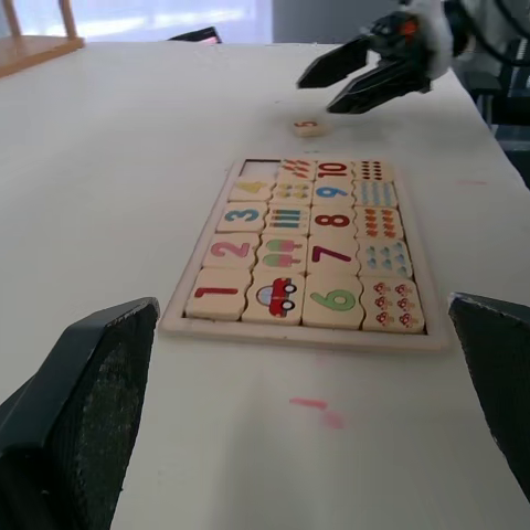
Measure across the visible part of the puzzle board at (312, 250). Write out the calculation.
Physical size ≈ 13.2 cm
Endpoints: (197, 242), (425, 259)
Apparent size = √((425 − 197)² + (259 − 242)²) = 229 px
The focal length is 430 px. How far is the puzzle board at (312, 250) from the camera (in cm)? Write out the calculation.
Depth = focal length × physical size / apparent size = 430 × 13.2 / 229 = 24.8 cm
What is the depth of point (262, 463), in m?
0.15
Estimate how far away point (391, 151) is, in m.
0.37
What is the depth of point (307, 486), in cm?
14.8
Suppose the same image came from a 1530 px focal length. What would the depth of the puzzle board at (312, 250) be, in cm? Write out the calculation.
Depth = focal length × physical size / apparent size = 1530 × 13.2 / 229 = 88.2 cm
